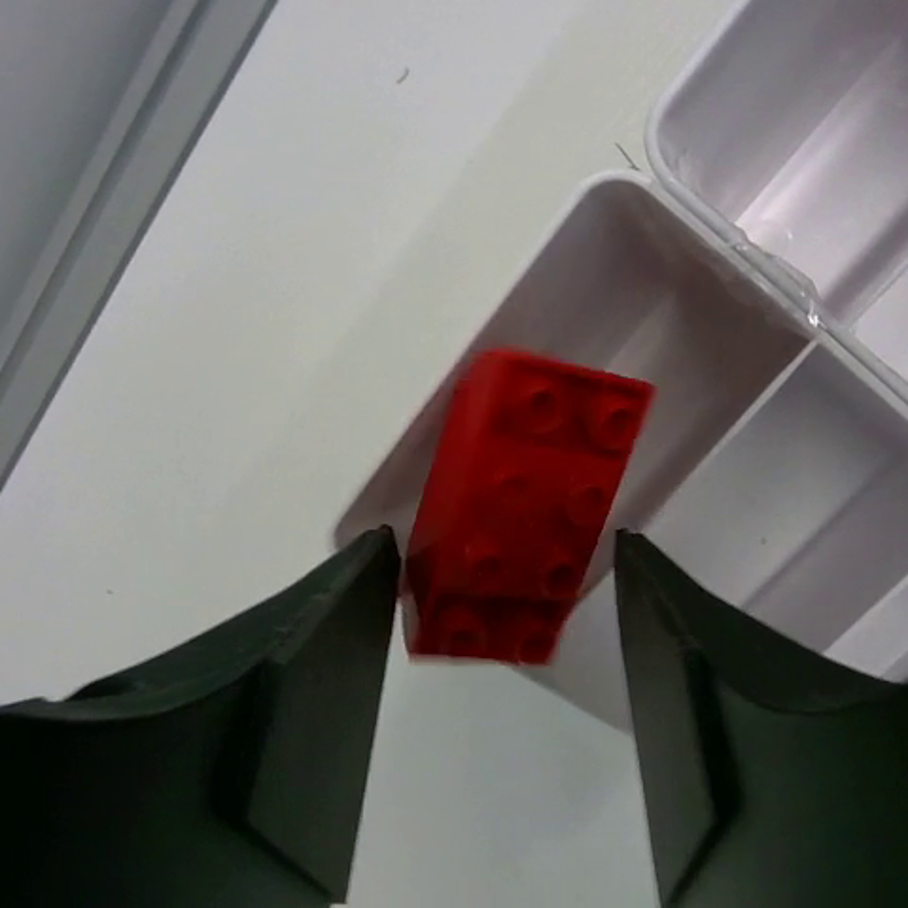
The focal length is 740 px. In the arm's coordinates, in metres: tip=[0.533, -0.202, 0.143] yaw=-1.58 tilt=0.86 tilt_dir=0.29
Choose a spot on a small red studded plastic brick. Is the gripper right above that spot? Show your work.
Small red studded plastic brick: pixel (540, 434)
Going straight down, the gripper lands at: (503, 546)
Offset right in the picture ≈ 0.014 m
Offset up in the picture ≈ 0.023 m
Picture right, in the arm's axes = (cos(yaw), sin(yaw)) = (cos(-1.58), sin(-1.58)) = (-0.009, -1.000)
Picture up, in the arm's axes = (-sin(yaw), cos(yaw)) = (1.000, -0.009)
Move = offset right × picture right + offset up × picture up = 0.014 × (-0.009, -1.000) + 0.023 × (1.000, -0.009) = (0.023, -0.014) m
New position = tip + move = (0.533, -0.202) + (0.023, -0.014) = (0.556, -0.216) m
Distance to move = √(0.023² + (-0.014)²) = 0.027 m
Lined up (within 0.02 m)? 0.027 ≥ 0.02, so no
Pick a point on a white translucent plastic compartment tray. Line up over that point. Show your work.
White translucent plastic compartment tray: pixel (787, 477)
Going straight down, the gripper lands at: (503, 546)
Offset right in the picture ≈ 0.054 m
Offset up in the picture ≈ 0.004 m
Picture right, in the arm's axes = (cos(yaw), sin(yaw)) = (cos(-1.58), sin(-1.58)) = (-0.009, -1.000)
Picture up, in the arm's axes = (-sin(yaw), cos(yaw)) = (1.000, -0.009)
Move = offset right × picture right + offset up × picture up = 0.054 × (-0.009, -1.000) + 0.004 × (1.000, -0.009) = (0.004, -0.054) m
New position = tip + move = (0.533, -0.202) + (0.004, -0.054) = (0.537, -0.256) m
Distance to move = √(0.004² + (-0.054)²) = 0.054 m
Already lined up (within 0.02 m)? 0.054 ≥ 0.02, so no
